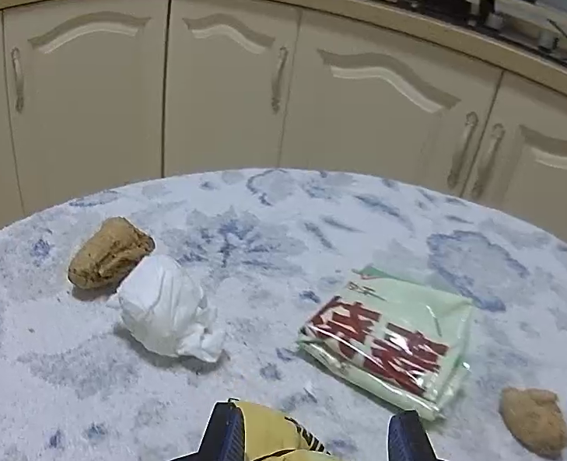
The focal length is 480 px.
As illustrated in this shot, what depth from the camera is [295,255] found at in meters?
0.27

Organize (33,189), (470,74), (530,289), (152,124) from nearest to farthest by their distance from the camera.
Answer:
(530,289) < (470,74) < (33,189) < (152,124)

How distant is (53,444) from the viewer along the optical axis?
153mm

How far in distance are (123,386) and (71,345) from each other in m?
0.03

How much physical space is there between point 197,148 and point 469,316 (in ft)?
3.51

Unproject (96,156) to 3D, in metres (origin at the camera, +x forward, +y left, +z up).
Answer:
(1.132, 0.463, 0.193)

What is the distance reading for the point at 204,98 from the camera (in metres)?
1.12

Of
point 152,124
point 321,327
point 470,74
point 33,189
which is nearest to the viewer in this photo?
point 321,327

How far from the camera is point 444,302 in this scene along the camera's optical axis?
0.21 metres

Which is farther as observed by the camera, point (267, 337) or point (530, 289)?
point (530, 289)

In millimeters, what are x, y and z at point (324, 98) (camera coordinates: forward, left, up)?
(910, -77, 258)

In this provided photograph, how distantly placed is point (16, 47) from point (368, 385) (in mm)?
974

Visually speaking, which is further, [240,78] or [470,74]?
[240,78]

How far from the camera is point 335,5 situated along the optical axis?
81.1cm

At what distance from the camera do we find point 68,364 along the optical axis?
0.609 ft

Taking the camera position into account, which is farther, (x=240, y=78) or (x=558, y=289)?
(x=240, y=78)

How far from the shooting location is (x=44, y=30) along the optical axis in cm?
86.3

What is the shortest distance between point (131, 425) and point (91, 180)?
1096 millimetres

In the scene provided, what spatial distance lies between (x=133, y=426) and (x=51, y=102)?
0.99 m

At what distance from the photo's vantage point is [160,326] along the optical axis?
0.19 m

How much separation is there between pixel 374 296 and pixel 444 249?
93mm

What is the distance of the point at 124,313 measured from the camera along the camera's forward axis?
189 mm

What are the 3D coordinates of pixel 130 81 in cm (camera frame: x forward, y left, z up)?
(110.7, 37.5, 37.4)
